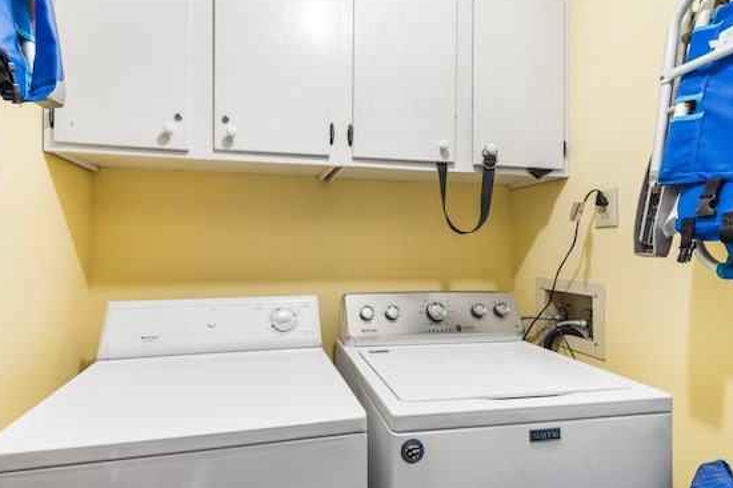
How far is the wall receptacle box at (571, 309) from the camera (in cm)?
148.6
